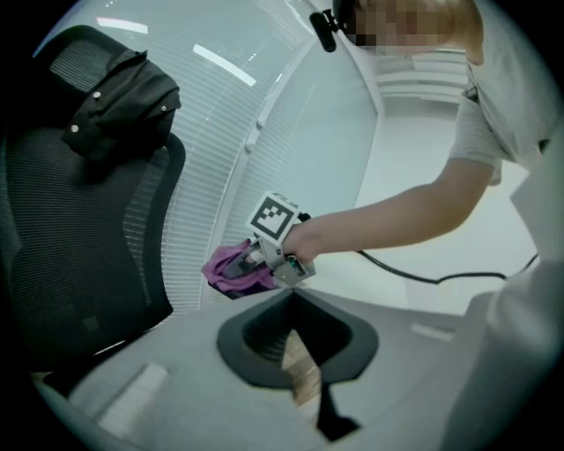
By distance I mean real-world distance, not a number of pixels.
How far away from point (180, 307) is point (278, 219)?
623 millimetres

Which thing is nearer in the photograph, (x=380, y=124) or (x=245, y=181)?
(x=245, y=181)

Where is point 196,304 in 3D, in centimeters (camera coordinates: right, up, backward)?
(-41.2, -36.3, -47.0)

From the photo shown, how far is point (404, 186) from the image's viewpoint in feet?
3.477

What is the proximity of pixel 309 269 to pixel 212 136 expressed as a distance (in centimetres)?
49.5

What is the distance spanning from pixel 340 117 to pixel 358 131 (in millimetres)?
318

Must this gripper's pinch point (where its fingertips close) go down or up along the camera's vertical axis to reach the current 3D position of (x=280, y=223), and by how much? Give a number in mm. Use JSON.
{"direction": "up", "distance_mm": 53}

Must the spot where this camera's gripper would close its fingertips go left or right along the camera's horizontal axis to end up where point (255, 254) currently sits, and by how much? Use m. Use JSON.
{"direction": "left", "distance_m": 0.064}

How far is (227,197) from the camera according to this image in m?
0.458

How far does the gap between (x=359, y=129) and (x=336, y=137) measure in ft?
1.410

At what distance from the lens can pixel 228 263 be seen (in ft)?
0.758

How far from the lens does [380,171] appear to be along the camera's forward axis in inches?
48.22

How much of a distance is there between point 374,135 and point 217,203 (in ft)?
5.671

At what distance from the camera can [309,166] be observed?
2.304ft

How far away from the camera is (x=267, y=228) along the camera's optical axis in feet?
0.651

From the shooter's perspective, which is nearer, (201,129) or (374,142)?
(201,129)

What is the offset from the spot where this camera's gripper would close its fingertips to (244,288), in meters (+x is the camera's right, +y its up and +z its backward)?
(-0.089, -0.067, -0.114)

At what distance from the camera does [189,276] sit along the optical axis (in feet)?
1.415

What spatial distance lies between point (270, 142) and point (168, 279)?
2.255 feet

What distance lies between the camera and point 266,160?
53.4 centimetres

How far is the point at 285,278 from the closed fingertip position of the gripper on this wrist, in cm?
11.6

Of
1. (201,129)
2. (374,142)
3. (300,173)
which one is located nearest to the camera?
(201,129)

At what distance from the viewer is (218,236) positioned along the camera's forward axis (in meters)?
0.471

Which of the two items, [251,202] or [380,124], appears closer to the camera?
[251,202]

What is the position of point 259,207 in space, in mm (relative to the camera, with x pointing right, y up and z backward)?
(-44, 24, -202)

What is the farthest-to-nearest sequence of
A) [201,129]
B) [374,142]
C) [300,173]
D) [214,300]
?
[374,142]
[300,173]
[214,300]
[201,129]

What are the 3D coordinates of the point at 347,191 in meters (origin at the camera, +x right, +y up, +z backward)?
(0.510, 0.273, -1.075)
